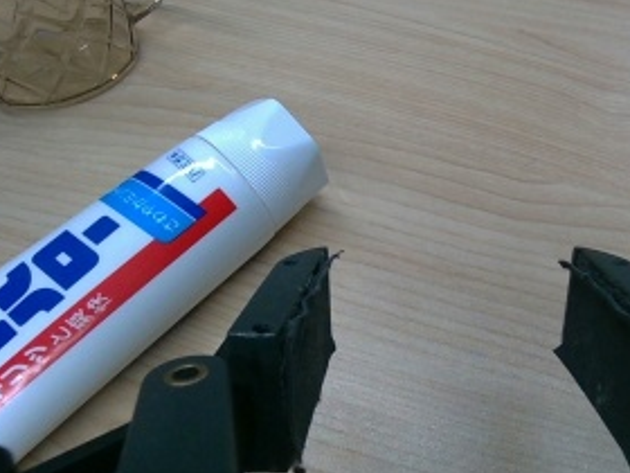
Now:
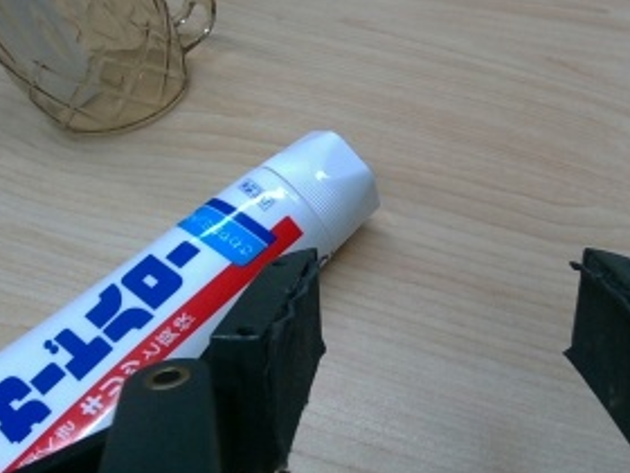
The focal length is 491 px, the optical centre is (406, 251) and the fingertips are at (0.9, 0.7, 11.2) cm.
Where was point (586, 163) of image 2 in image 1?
[555, 138]
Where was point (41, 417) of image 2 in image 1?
out of view
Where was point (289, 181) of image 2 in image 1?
[222, 151]
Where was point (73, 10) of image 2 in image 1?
out of view
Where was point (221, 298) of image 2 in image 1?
[143, 277]
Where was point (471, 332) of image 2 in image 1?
[423, 315]
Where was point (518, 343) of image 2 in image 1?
[473, 327]
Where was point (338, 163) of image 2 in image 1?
[278, 132]
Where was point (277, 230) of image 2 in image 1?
[207, 204]
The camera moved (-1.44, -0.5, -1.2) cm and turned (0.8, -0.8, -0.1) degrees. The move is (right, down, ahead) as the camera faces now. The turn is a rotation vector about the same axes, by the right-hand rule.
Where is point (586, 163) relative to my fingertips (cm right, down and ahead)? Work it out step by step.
In image 1: (555, 138)
Lens distortion: small
Corrected for the turn = (555, 138) rotated by (-0.8, 0.8, 0.1) degrees = (562, 145)
Shift in x = 562 − 586 = -24 px
Pixels from centre = 562 − 406 = 156 px
Depth = (focal length × move right − pixels from centre × move ahead) ÷ shift = (491 × (-1.44) − 156 × (-1.2)) ÷ (-24) = (-707.04 − (-187.2)) ÷ (-24) = -519.84 ÷ (-24) = 21.7 cm
Right of the camera = (x − centre x) × depth ÷ focal length = (586 − 406) × 21.7 ÷ 491 = 8.0 cm
Down from the camera = (y − centre y) × depth ÷ focal length = (163 − 251) × 21.7 ÷ 491 = -3.9 cm
Offset = (right, down, depth) − fingertips = (8.0, -3.9, 21.7) − (0.9, 0.7, 11.2) = (7.1, -4.6, 10.5) cm
Would closing now pinch that exact spot? no
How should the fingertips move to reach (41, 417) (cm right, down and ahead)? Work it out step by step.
In image 1: out of view, so can't triangulate
Depth by eye ≈ 12.8 cm
Right of the camera = (x − centre x) × depth ÷ focal length = (41 − 406) × 12.8 ÷ 491 = -9.5 cm
Down from the camera = (y − centre y) × depth ÷ focal length = (417 − 251) × 12.8 ÷ 491 = 4.3 cm
Offset = (right, down, depth) − fingertips = (-9.5, 4.3, 12.8) − (0.9, 0.7, 11.2) = (-10.4, 3.6, 1.6) cm
Would closing now pinch that exact spot? no
